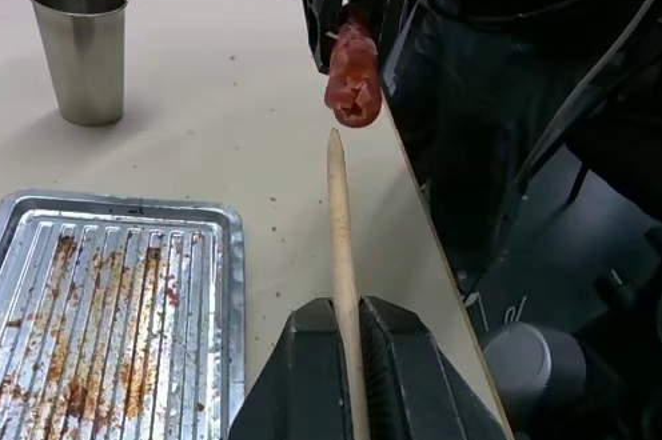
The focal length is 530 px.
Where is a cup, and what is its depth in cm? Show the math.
Location: (90, 98)
Endpoints: (46, 52), (123, 52)
Apparent size = 123 - 46 = 77 px
Actual size: about 5.1 cm
Distance = focal length * actual size / apparent size = 530 * 5.1 / 77 = 35.1 cm
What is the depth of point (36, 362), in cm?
24.5
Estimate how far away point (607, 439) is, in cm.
39.9
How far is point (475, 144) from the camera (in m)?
0.857
